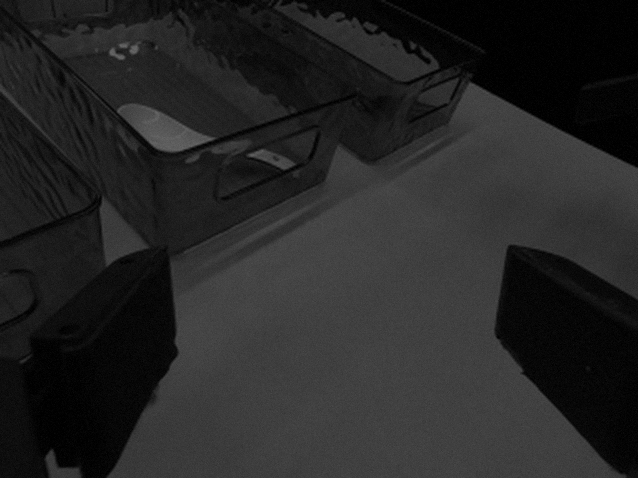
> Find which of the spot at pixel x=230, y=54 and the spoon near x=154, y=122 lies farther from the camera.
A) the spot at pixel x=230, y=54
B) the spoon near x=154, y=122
A
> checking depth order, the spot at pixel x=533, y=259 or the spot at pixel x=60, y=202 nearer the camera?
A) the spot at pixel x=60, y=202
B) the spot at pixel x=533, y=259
B
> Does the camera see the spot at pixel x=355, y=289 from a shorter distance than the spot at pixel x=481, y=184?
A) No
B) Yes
B
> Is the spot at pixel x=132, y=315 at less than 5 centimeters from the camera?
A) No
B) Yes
A
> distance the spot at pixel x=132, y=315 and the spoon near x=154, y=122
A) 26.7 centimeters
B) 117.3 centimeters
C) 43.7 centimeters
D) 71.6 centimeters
A
